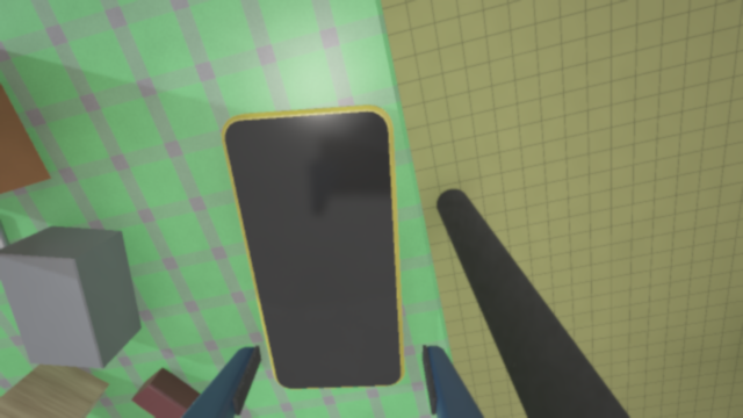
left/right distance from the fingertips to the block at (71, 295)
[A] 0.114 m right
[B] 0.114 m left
B
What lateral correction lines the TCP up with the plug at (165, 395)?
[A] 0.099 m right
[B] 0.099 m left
B
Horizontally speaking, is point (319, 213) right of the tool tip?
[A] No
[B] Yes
A
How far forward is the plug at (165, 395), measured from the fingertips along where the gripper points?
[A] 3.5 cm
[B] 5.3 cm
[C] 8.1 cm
B
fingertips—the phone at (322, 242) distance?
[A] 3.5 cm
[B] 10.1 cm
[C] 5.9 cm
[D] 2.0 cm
C
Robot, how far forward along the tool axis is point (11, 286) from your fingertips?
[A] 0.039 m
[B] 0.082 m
A
